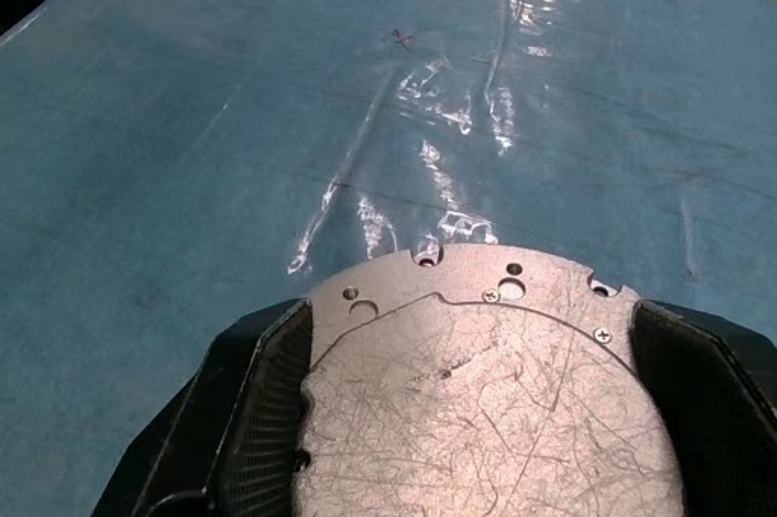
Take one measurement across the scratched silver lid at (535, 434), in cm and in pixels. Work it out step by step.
Actual span ≈ 5.1 cm
Edges: (303, 436), (665, 433)
Span in pixels = sqrt((665 - 303)^2 + (436 - 433)^2) = 362 px
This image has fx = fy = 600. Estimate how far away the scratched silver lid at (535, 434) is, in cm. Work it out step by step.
Depth = focal length * actual span / span in pixels = 600 * 5.1 / 362 = 8.5 cm
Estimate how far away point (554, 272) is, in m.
0.11
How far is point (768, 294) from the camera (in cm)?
16.4
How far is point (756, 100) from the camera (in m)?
0.21
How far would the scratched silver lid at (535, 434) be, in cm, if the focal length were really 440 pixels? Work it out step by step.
Depth = focal length * actual span / span in pixels = 440 * 5.1 / 362 = 6.2 cm
